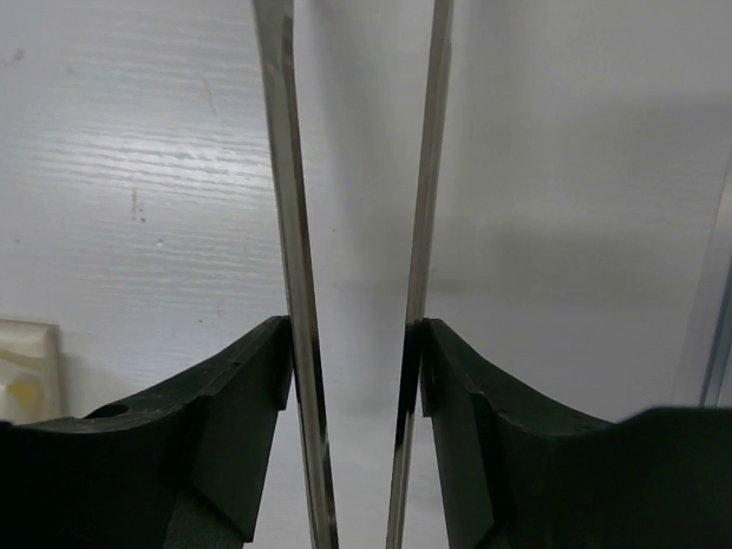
**I'd like the distance from the camera to the point at (399, 136). Report lengths in mm.**
178 mm.

**Between the point at (0, 372) and the point at (636, 119), which is further from where the shot was taken?**
The point at (0, 372).

**For this image, determine the depth of the point at (69, 125). Report lengths in mm.**
187 mm.

